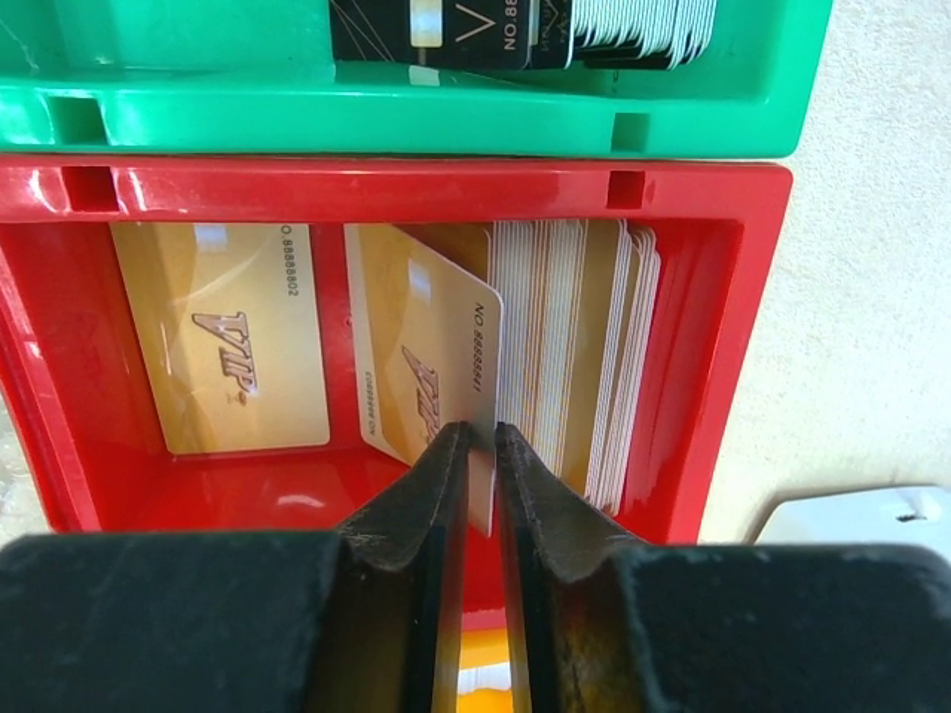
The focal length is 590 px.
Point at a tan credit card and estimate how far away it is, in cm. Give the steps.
Location: (223, 300)
Edge pixels: (140, 342), (317, 324)
Size in pixels = √((317 - 140)² + (342 - 324)²) = 178 px
Physical size ≈ 5.4 cm
Distance from the camera = focal length · physical size / size in pixels = 590 · 5.4 / 178 = 17.9 cm
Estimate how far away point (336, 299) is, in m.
0.187
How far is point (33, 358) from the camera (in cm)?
13.4
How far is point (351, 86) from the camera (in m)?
0.097
